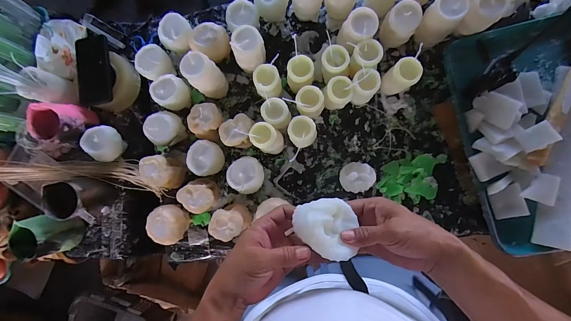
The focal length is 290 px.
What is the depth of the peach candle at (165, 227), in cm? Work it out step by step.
Edges: (145, 224), (189, 224)
Real size ≈ 9.7 cm
Apparent size = 189 - 145 = 44 px
Distance = focal length * real size / apparent size = 290 * 9.7 / 44 = 63.9 cm
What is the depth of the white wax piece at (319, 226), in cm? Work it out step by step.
Edges: (292, 227), (359, 227)
Real size ≈ 8.6 cm
Apparent size = 359 - 292 = 67 px
Distance = focal length * real size / apparent size = 290 * 8.6 / 67 = 37.2 cm
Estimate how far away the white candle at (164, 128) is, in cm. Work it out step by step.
Edges: (142, 128), (185, 128)
Real size ≈ 9.6 cm
Apparent size = 185 - 142 = 43 px
Distance = focal length * real size / apparent size = 290 * 9.6 / 43 = 64.7 cm
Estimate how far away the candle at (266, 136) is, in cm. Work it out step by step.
Edges: (251, 127), (283, 149)
Real size ≈ 8.1 cm
Apparent size = sqrt((283 - 251)^2 + (149 - 127)^2) = 39 px
Distance = focal length * real size / apparent size = 290 * 8.1 / 39 = 60.2 cm
